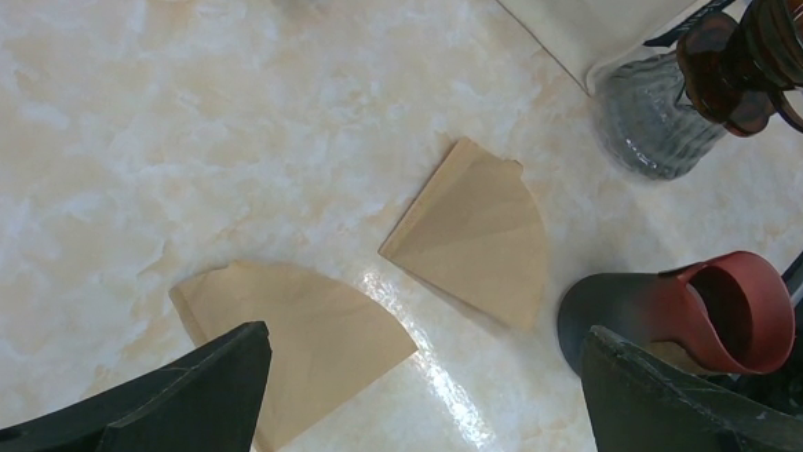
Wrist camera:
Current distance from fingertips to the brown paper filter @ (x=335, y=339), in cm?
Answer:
19.1
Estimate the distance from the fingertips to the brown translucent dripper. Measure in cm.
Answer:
31.0
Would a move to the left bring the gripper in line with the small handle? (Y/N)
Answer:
N.
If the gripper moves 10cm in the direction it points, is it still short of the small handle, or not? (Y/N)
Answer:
Y.
